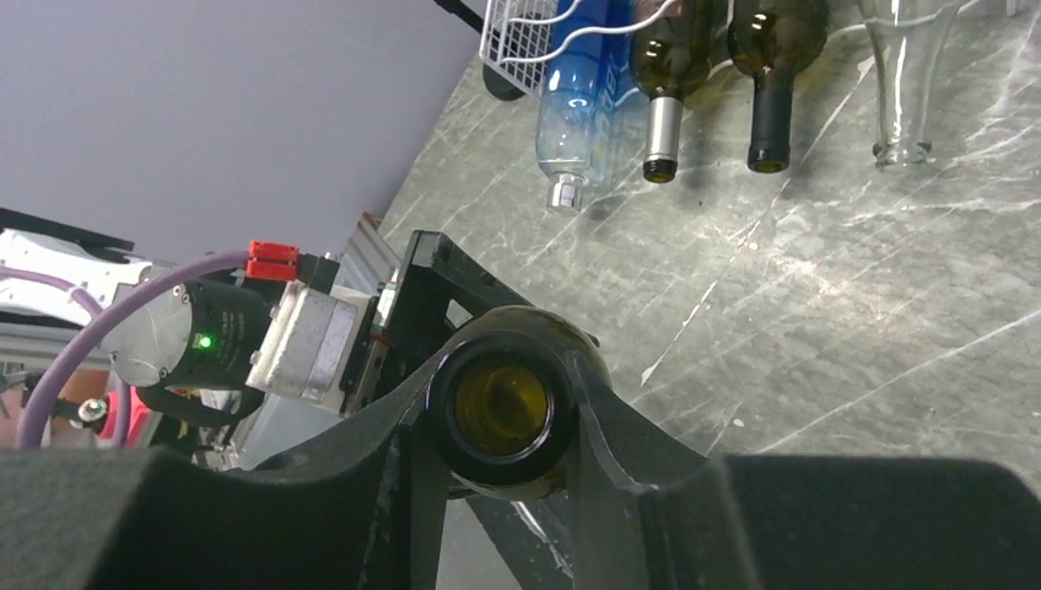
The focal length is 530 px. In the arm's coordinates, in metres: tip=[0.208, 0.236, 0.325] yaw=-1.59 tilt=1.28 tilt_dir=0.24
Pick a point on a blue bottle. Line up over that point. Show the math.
Blue bottle: pixel (572, 132)
Where the gripper would land: (812, 423)
Error right in the picture ≈ -0.153 m
Error up in the picture ≈ 0.273 m
Picture right, in the arm's axes = (cos(yaw), sin(yaw)) = (cos(-1.59), sin(-1.59)) = (-0.019, -1.000)
Picture up, in the arm's axes = (-sin(yaw), cos(yaw)) = (1.000, -0.019)
Move = error right · picture right + error up · picture up = -0.153 · (-0.019, -1.000) + 0.273 · (1.000, -0.019) = (0.276, 0.148) m
Target = tip + move = (0.208, 0.236) + (0.276, 0.148) = (0.484, 0.384) m
Distance to move = √(0.276² + 0.148²) = 0.313 m
Lined up already (within 0.02 m)? 0.313 ≥ 0.02, so no
